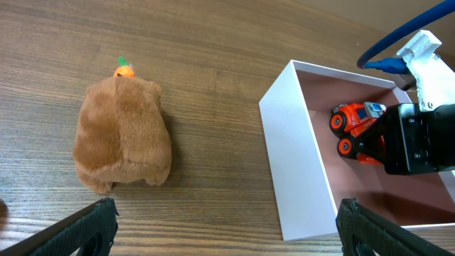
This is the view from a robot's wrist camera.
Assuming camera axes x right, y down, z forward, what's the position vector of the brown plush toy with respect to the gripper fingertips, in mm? (-80, -14, 83)
